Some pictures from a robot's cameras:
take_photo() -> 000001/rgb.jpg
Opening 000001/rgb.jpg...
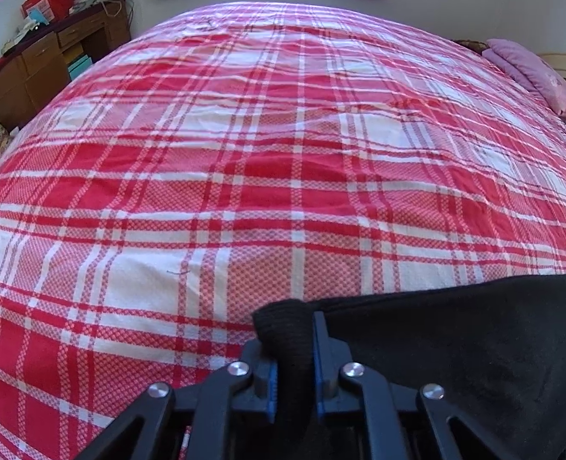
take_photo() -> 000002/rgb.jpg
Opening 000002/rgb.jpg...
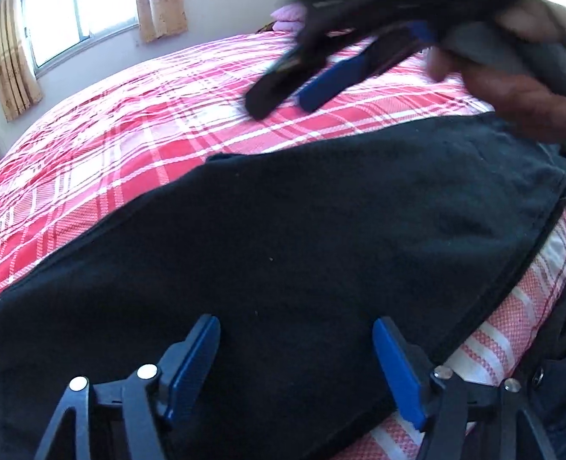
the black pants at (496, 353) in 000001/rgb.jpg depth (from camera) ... 98 millimeters.
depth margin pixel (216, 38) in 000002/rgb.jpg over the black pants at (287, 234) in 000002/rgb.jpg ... 1577 millimeters.
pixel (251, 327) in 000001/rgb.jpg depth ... 120 millimeters.
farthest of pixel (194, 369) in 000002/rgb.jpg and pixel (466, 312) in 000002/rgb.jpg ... Pixel (466, 312) in 000002/rgb.jpg.
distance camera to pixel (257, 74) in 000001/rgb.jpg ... 273 millimeters.
